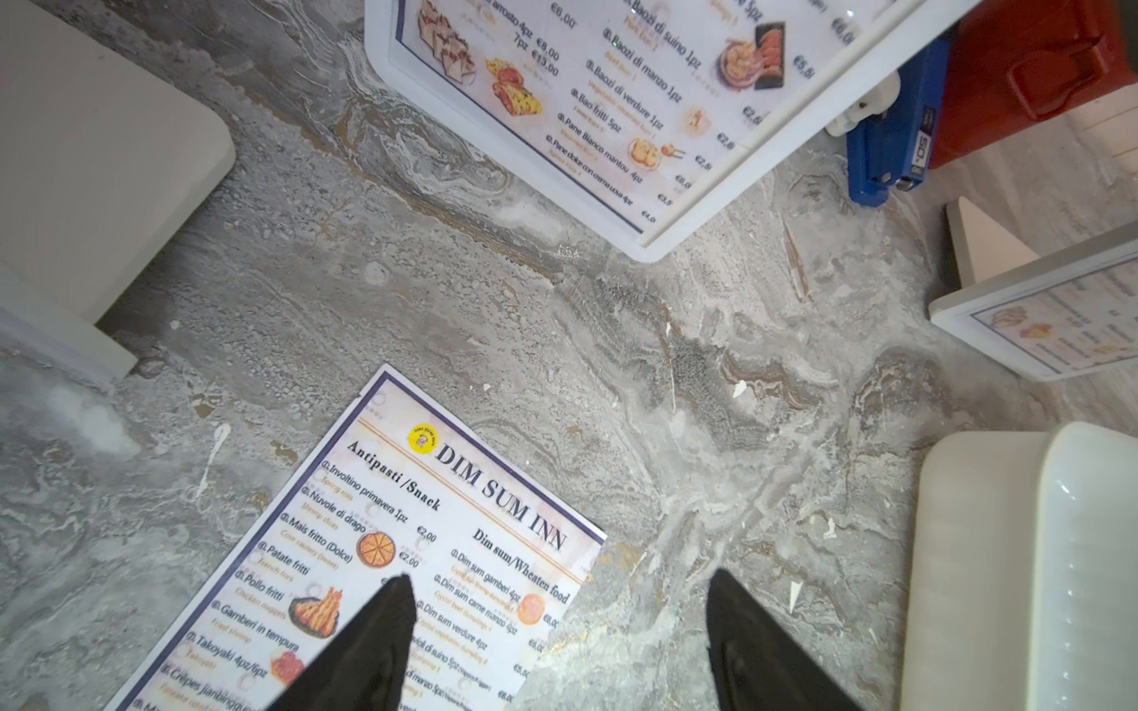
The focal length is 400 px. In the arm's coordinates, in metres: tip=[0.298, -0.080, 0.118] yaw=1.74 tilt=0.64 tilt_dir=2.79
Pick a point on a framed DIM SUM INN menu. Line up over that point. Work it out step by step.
Framed DIM SUM INN menu: pixel (638, 105)
Going straight down, the gripper lands at: (484, 493)
Offset right in the image: about 0.049 m
Offset up in the image: about 0.153 m
Image right, in the arm's axes = (cos(yaw), sin(yaw)) = (cos(1.74), sin(1.74)) = (-0.168, 0.986)
Image up, in the arm's axes = (-sin(yaw), cos(yaw)) = (-0.986, -0.168)
Move = offset right * image right + offset up * image up = 0.049 * (-0.168, 0.986) + 0.153 * (-0.986, -0.168) = (-0.159, 0.023) m
New position = tip + move = (0.298, -0.080) + (-0.159, 0.023) = (0.139, -0.057) m
Distance to move = sqrt((-0.159)^2 + 0.023^2) = 0.161 m
Lined up already (within 0.02 m)? 0.161 >= 0.02, so no
